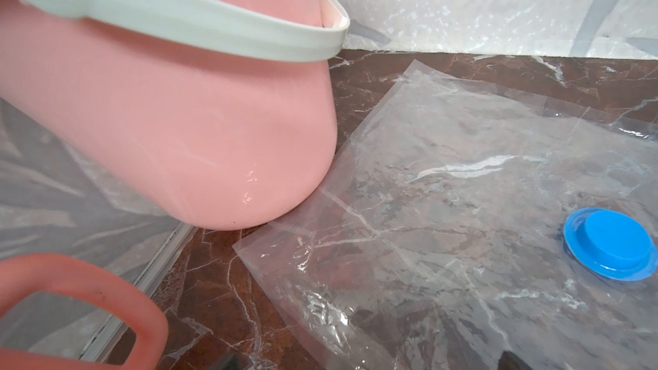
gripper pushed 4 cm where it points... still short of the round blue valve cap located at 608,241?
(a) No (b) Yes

b

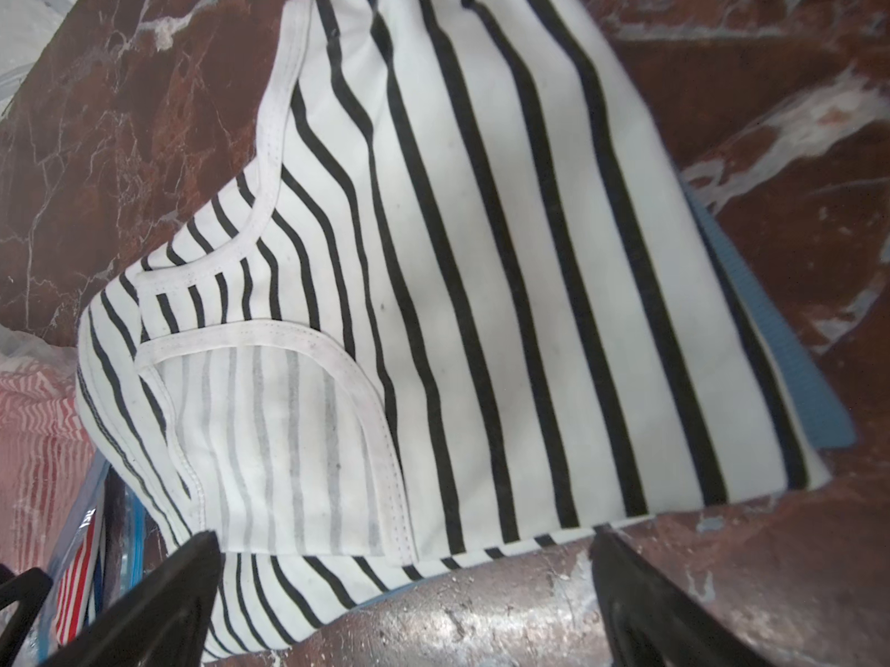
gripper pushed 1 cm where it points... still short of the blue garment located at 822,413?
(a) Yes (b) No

a

